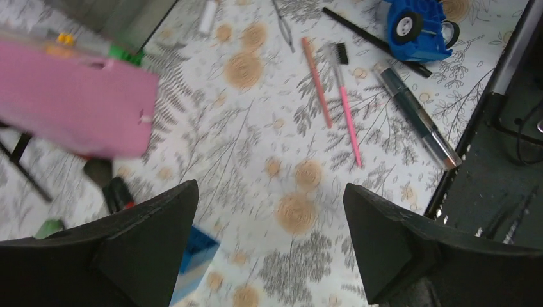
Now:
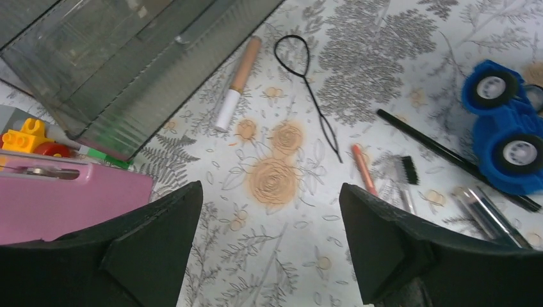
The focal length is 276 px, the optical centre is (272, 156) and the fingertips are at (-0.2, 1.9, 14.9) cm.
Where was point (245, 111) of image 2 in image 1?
[222, 18]
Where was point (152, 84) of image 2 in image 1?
out of view
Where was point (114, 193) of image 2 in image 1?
[130, 83]
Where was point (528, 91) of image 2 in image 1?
out of view
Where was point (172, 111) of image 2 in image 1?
[163, 16]
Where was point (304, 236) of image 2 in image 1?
[265, 107]
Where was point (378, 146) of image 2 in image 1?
[322, 37]
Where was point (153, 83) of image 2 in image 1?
out of view
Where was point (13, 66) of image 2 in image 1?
out of view
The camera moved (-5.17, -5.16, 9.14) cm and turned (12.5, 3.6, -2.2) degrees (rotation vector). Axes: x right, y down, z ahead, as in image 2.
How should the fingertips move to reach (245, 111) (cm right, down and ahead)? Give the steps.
In image 1: (222, 18)
Lens distortion: small
With the camera's turn undone = (222, 18) rotated by (-12.5, -3.6, 2.2) degrees = (212, 84)
Disparity in x = 212 - 245 = -33 px
Pixels from centre = 212 - 272 = -60 px
Depth = (focal length * move right - pixels from centre * move ahead) / disparity = (276 * (-5.17) - (-60) * 9.14) / (-33) = (-1426.92 - (-548.4)) / (-33) = -878.52 / (-33) = 26.6 cm
Right of the camera = (x - centre x) * depth / focal length = (245 - 272) * 26.6 / 276 = -2.6 cm
Down from the camera = (y - centre y) * depth / focal length = (111 - 156) * 26.6 / 276 = -4.3 cm
Offset = (right, down, depth) - fingertips = (-2.6, -4.3, 26.6) - (-0.2, 1.9, 14.9) = (-2.4, -6.2, 11.7) cm
Between the fingers? no
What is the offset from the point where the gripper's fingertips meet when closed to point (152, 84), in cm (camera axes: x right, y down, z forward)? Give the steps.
In image 1: out of view, so can't triangulate
Depth by eye ≈ 17.6 cm
Right of the camera ≈ -7.8 cm
Down from the camera ≈ -4.7 cm
Offset = (right, down, depth) - fingertips = (-7.8, -4.7, 17.6) - (-0.2, 1.9, 14.9) = (-7.6, -6.6, 2.7) cm
Between the fingers? no
